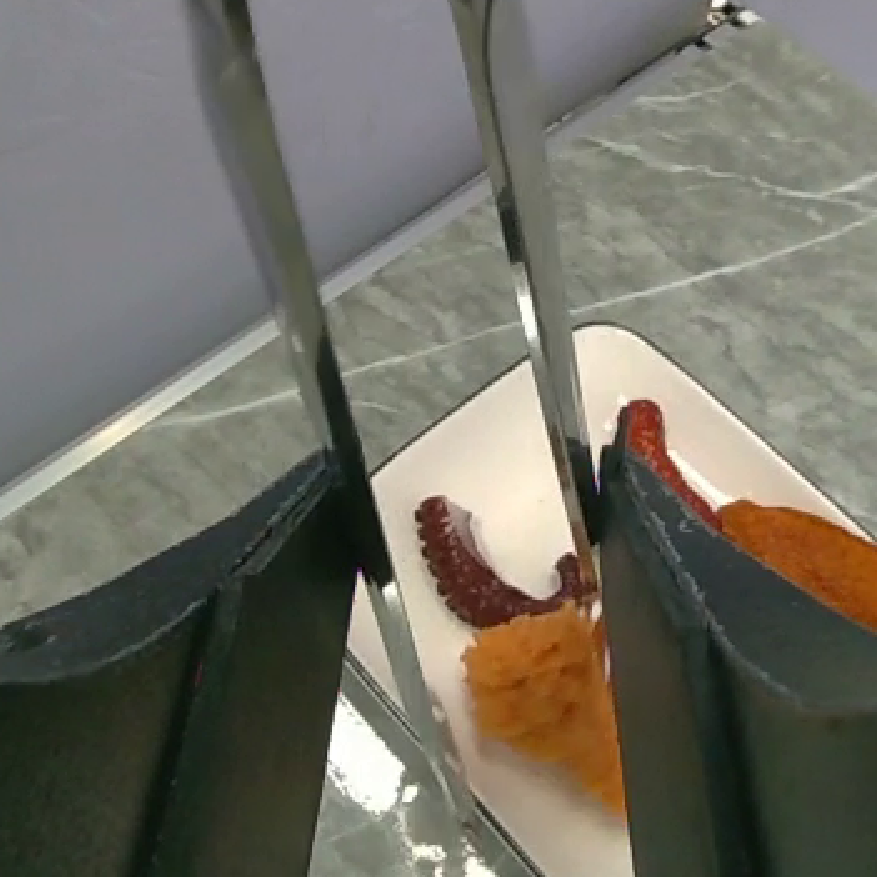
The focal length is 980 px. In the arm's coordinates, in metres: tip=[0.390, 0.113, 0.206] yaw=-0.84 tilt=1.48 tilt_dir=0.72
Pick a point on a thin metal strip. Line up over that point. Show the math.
Thin metal strip: at (48, 465)
Where the gripper would land: (407, 736)
Error right in the image ≈ -0.132 m
Error up in the image ≈ 0.089 m
Image right, in the arm's axes = (cos(yaw), sin(yaw)) = (cos(-0.84), sin(-0.84)) = (0.667, -0.745)
Image up, in the arm's axes = (-sin(yaw), cos(yaw)) = (0.745, 0.667)
Move = error right × image right + error up × image up = -0.132 × (0.667, -0.745) + 0.089 × (0.745, 0.667) = (-0.022, 0.158) m
Goal = tip + move = (0.390, 0.113) + (-0.022, 0.158) = (0.368, 0.271) m
Distance to move = √((-0.022)² + 0.158²) = 0.160 m
Lined up before the move (within 0.02 m)? 0.160 ≥ 0.02, so no
